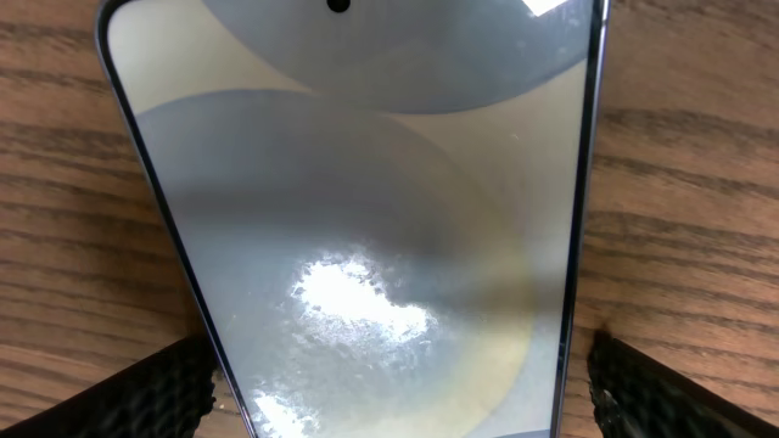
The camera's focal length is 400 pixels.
[request] Estimate how far from the lens the phone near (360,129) is. Answer in meters.
[reply] About 0.068 m.
[request] With depth held fixed, what translation aligns the gripper with the phone (meters)?
[reply] Left: 0.004 m / up: 0.056 m.
